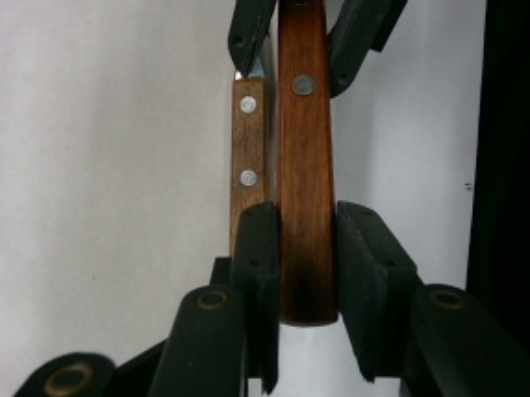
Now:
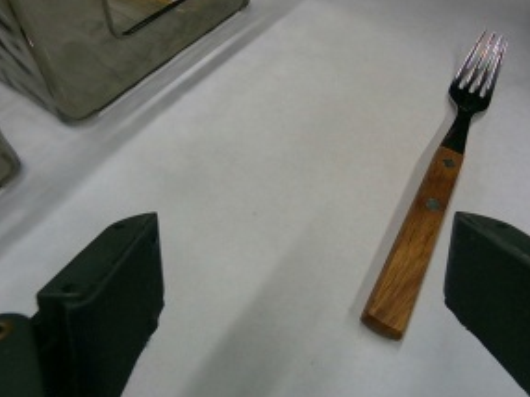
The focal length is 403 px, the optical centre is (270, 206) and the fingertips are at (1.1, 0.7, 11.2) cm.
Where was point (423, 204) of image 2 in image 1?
[238, 180]
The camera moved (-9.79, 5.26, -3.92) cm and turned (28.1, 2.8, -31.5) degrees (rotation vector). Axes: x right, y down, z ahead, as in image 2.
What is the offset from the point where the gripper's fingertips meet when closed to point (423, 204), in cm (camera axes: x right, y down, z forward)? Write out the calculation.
Match in image 1: (238, 180)
Lens distortion: small
With the camera's turn undone = (238, 180) rotated by (-28.1, -2.8, 31.5) degrees = (178, 357)
Disparity in x = 178 - 423 = -245 px
Pixels from centre = 178 - 270 = -92 px
Depth = (focal length × move right - pixels from centre × move ahead) / disparity = (403 × (-9.79) - (-92) × (-3.92)) / (-245) = (-3945.37 - 360.64) / (-245) = -4306.01 / (-245) = 17.6 cm
Right of the camera = (x - centre x) × depth / focal length = (423 - 270) × 17.6 / 403 = 6.7 cm
Down from the camera = (y - centre y) × depth / focal length = (204 - 206) × 17.6 / 403 = -0.1 cm
Offset = (right, down, depth) - fingertips = (6.7, -0.1, 17.6) - (1.1, 0.7, 11.2) = (5.6, -0.8, 6.4) cm
Between the fingers? no
